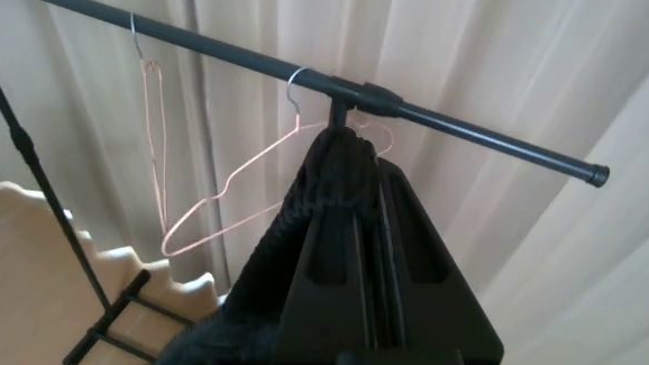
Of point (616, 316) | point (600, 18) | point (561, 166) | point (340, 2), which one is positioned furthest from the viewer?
point (616, 316)

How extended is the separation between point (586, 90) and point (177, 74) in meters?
0.850

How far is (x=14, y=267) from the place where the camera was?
152.3cm

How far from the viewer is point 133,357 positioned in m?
1.322

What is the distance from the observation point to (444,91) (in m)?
0.690

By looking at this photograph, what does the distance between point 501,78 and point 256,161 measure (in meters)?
0.638

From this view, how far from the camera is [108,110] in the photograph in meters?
1.062

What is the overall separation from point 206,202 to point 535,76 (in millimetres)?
919

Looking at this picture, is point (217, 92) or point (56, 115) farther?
point (56, 115)

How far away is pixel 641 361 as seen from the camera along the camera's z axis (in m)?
0.901

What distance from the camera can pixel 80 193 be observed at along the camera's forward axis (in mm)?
1452

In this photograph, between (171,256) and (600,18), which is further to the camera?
(171,256)

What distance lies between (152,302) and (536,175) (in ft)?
4.726

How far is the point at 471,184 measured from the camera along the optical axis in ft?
2.528

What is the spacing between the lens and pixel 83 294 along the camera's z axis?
147.1 cm

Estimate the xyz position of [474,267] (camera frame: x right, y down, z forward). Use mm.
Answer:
(387, 221, 922)

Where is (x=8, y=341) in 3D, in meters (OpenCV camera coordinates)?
(-1.129, 0.570, 1.317)

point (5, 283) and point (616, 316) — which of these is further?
point (5, 283)

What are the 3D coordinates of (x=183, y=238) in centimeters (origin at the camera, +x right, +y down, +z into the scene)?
(-51.8, 20.8, 135.2)

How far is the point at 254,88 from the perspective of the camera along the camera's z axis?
2.810 ft

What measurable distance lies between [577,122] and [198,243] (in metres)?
1.230

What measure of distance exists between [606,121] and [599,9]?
0.184m

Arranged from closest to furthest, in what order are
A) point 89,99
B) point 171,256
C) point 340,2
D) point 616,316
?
point 340,2
point 616,316
point 89,99
point 171,256
